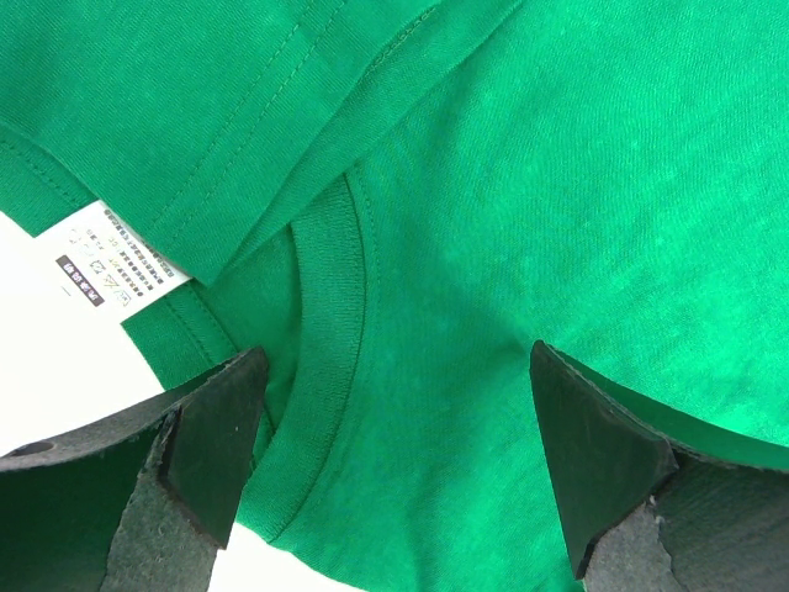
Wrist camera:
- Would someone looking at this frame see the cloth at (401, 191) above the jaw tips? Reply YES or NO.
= YES.
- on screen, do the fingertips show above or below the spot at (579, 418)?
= Above.
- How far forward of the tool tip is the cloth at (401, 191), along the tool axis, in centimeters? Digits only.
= 3
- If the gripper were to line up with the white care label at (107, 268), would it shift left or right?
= left
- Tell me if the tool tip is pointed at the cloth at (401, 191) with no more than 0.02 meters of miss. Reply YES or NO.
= NO.
